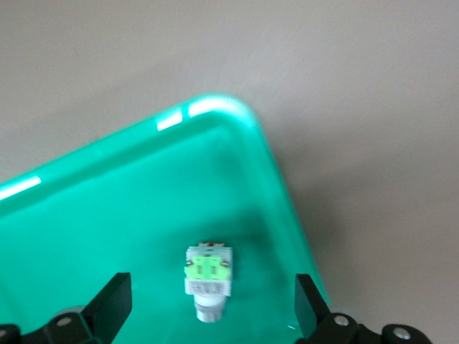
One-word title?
Tray

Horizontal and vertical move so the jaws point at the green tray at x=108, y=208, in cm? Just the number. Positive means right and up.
(-10.3, 2.4)

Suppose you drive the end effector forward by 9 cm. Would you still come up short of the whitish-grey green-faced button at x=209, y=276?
No.

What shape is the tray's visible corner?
The visible corner is rounded.

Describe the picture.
A small whitish-grey part with a bright green face lies in a green tray on a pale surface, with two black gripper fingers at the bottom edge.

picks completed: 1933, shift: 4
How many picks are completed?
1933 picks are completed.

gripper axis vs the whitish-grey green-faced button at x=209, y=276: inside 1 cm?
No.

